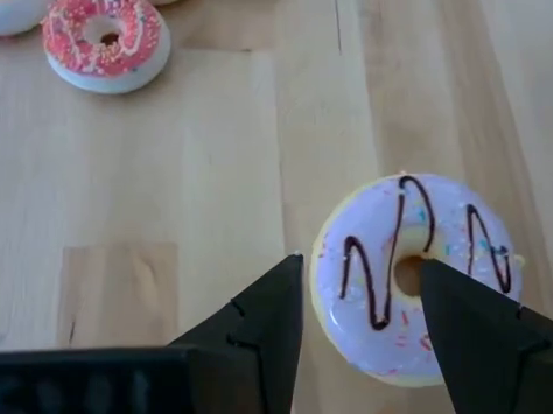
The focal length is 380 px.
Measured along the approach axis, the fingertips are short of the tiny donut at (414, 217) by 4 centimetres.
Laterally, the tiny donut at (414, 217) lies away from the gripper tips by 2 centimetres to the right.
